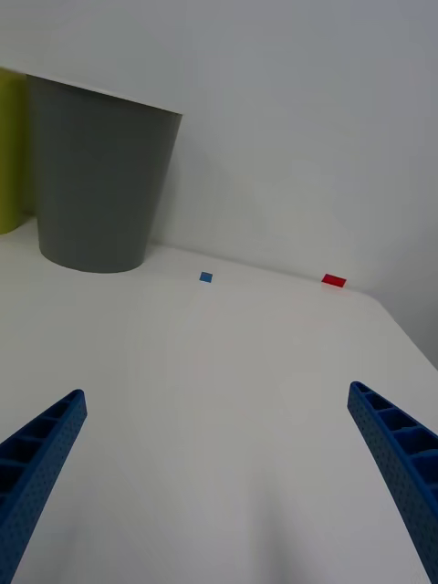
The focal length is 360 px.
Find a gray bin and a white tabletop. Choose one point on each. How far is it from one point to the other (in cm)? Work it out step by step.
Gray bin: at (96, 178), depth ≈ 45.4 cm
White tabletop: at (229, 383), depth ≈ 35.7 cm
Difference in the image plane ≈ 28.8 cm
Depth difference = 45.4 - 35.7 = 9.7 cm
Distance = √(difference in the image plane² + depth difference²) = √(28.8² + 9.7²) = 30.4 cm
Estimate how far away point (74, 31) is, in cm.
54.1
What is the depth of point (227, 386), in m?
0.354
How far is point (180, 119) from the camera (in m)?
0.476
